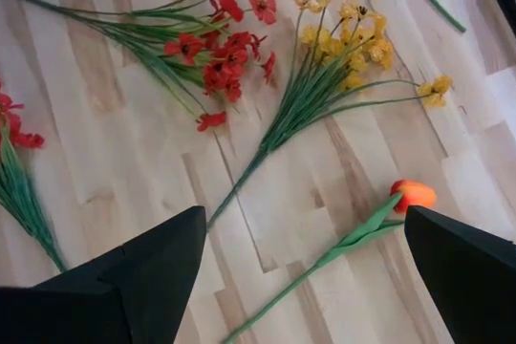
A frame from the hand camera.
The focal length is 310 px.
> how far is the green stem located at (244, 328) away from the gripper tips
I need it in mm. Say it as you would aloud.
two hundred sixty-five millimetres
